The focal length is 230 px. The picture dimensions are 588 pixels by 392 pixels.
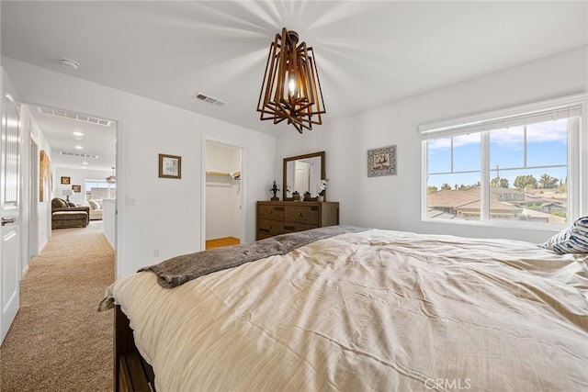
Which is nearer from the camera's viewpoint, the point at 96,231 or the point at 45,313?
the point at 45,313

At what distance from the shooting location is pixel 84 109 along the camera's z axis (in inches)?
102

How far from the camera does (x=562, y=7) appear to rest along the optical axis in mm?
1609

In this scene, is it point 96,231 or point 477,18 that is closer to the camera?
point 477,18

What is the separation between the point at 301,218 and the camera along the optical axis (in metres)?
3.55

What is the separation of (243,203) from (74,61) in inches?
109

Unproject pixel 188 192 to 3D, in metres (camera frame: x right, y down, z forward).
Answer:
(-1.62, -0.06, 3.50)

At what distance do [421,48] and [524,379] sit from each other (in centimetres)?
240

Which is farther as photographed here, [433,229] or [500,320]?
[433,229]

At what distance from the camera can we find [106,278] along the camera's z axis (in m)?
3.01

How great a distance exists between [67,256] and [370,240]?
5153 millimetres

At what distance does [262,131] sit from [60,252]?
4.38 m

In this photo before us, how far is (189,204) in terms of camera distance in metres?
3.51

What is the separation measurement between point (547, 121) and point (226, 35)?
302cm

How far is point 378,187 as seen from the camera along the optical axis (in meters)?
3.20

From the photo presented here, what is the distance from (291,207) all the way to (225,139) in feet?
5.44

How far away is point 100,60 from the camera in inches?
87.3

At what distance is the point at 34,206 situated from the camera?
157 inches

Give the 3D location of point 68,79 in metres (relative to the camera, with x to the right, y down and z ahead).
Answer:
(-2.47, -1.28, 2.49)

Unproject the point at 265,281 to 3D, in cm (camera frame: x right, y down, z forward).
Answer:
(-11, 34, 92)

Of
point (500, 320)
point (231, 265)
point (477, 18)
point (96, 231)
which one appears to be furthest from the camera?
point (96, 231)

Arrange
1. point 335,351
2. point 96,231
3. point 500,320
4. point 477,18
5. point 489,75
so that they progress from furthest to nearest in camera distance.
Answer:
point 96,231 > point 489,75 > point 477,18 > point 500,320 > point 335,351

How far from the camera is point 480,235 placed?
96.3 inches
